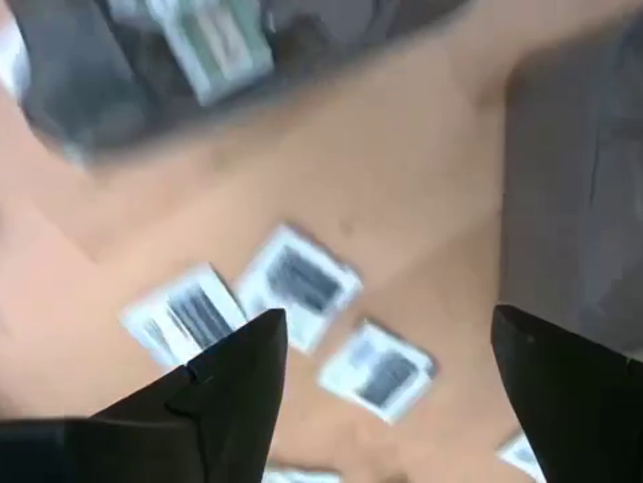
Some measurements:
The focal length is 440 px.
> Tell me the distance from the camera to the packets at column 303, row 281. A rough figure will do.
227 millimetres
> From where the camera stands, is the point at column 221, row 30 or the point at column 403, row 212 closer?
the point at column 221, row 30
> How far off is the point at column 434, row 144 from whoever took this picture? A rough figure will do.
208 millimetres
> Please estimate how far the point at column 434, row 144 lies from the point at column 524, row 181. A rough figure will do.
52 millimetres
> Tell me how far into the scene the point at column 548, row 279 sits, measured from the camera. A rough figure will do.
234 millimetres
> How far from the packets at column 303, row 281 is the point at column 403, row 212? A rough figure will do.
63 millimetres
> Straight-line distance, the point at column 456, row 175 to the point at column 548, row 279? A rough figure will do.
83 millimetres
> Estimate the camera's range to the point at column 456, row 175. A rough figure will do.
213 millimetres
